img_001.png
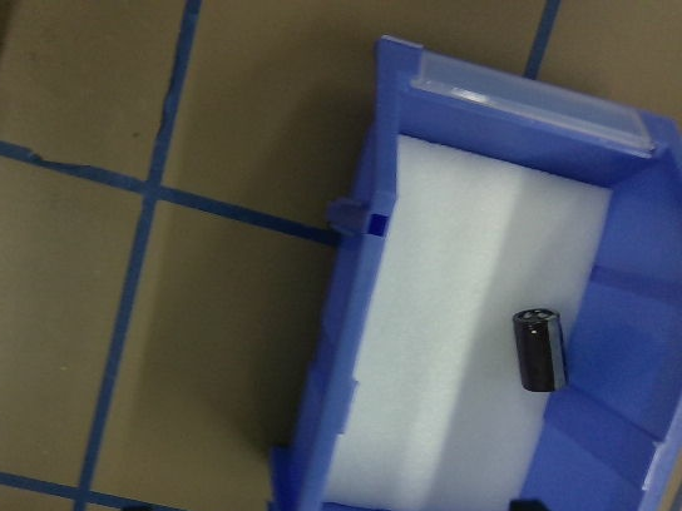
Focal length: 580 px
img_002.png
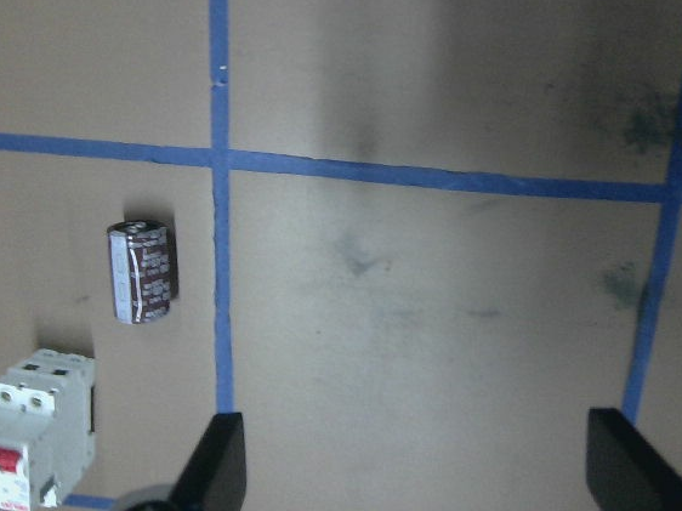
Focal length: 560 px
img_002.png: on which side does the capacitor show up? left
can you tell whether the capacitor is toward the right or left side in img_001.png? right
